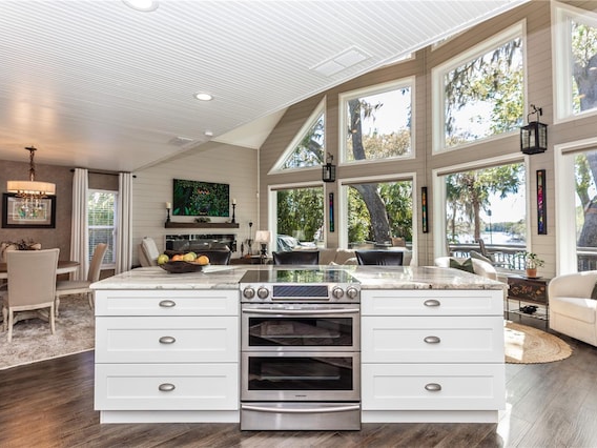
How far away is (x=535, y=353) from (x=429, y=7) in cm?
328

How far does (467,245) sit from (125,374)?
5.50m

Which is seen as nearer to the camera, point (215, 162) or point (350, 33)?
point (350, 33)

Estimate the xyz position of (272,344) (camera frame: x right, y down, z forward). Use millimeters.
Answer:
(-161, 755, 2169)

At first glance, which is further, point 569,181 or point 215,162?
point 215,162

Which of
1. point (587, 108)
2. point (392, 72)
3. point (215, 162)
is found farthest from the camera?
point (215, 162)

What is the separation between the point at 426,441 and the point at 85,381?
2626 millimetres

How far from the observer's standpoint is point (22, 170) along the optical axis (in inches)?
246

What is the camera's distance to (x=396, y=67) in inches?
266

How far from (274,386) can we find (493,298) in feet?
4.88

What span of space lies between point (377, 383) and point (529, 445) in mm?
892

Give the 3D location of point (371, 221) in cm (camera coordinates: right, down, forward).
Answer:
(155, -6, 732)

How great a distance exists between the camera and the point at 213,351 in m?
2.19

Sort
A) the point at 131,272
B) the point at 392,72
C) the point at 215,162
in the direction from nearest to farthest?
1. the point at 131,272
2. the point at 392,72
3. the point at 215,162

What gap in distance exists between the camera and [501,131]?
208 inches

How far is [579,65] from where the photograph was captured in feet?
14.8

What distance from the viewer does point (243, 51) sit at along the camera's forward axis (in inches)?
94.5

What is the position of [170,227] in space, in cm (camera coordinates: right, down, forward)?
(-281, 8, 764)

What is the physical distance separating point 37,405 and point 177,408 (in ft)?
3.69

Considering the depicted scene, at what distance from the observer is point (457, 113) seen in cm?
599

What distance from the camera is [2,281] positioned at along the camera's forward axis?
6155 millimetres

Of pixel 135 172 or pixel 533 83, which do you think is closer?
pixel 533 83

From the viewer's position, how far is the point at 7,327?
4179 mm
